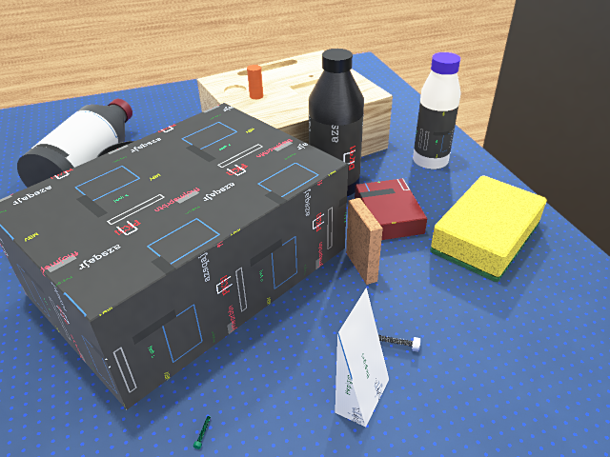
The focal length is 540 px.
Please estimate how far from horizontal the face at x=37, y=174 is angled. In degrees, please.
90 degrees
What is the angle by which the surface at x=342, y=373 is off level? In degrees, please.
90 degrees
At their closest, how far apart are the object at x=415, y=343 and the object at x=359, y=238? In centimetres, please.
6.1 centimetres
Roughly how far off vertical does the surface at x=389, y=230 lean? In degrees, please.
0 degrees
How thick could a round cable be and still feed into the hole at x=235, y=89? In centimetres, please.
2.7 centimetres
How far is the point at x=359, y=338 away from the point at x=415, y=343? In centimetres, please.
8.5 centimetres
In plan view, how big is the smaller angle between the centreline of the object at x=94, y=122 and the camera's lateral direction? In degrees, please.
75 degrees
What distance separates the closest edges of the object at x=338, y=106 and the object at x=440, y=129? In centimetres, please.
8.0 centimetres
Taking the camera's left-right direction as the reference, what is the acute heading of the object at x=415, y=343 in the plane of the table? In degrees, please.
14 degrees
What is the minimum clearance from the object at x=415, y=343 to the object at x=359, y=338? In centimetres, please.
2.6 centimetres
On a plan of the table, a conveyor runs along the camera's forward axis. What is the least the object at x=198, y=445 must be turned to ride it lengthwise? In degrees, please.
14 degrees
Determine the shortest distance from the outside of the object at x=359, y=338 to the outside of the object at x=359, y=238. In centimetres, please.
9.1 centimetres
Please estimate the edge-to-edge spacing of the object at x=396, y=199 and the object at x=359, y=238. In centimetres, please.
2.2 centimetres
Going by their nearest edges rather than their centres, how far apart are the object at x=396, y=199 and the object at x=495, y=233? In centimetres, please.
1.7 centimetres
